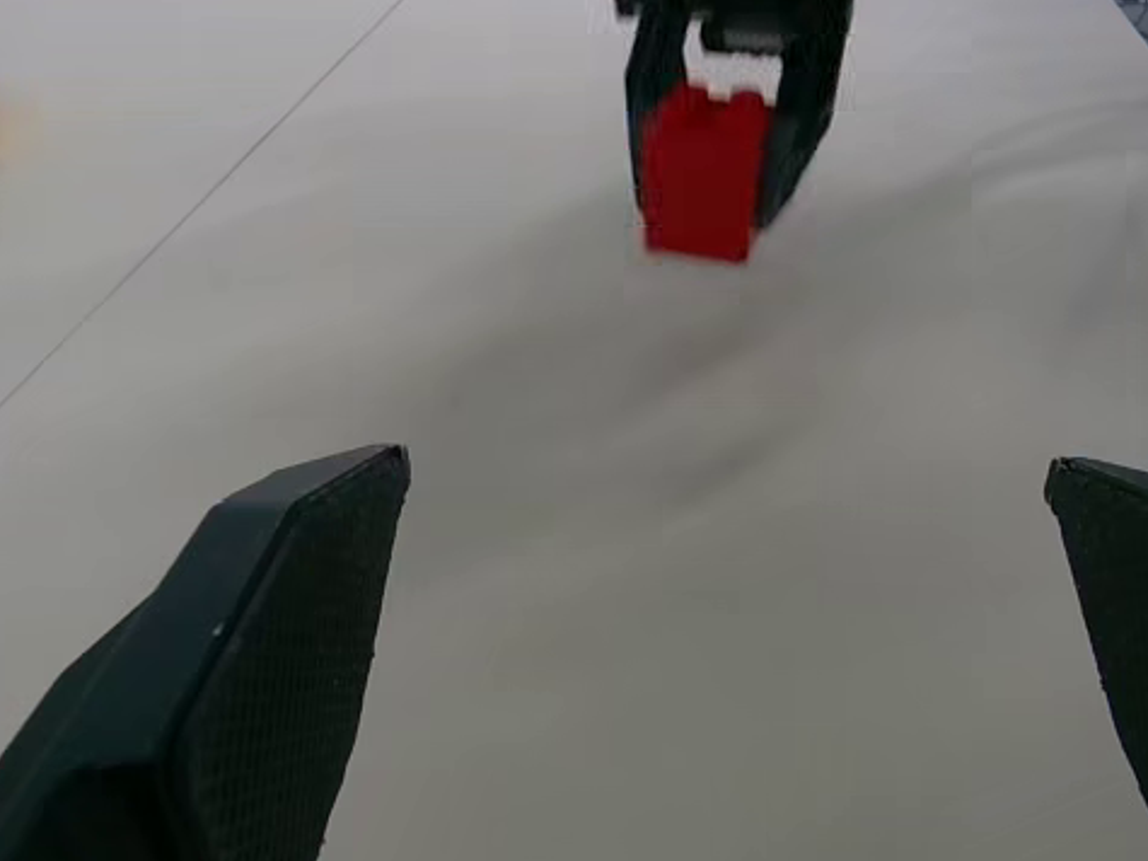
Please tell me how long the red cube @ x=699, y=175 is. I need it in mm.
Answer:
46 mm
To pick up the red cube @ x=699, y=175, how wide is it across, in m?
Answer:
0.032 m
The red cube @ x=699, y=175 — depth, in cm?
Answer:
26.1 cm
